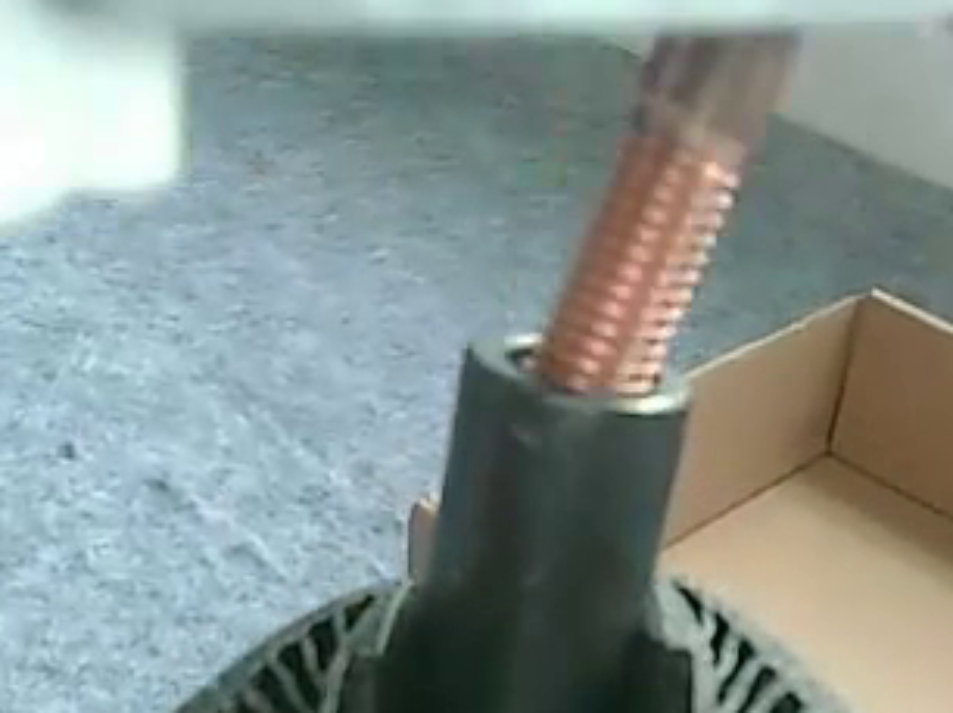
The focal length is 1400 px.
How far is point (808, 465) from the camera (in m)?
0.376
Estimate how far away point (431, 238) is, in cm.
48.0
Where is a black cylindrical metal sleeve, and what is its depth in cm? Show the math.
Location: (521, 624)
Endpoints: (432, 559), (645, 602)
Span in pixels = √((645 - 432)² + (602 - 559)²) = 217 px
Real span ≈ 1.8 cm
Depth = focal length · real span / span in pixels = 1400 · 1.8 / 217 = 11.6 cm
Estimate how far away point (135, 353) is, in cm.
39.9
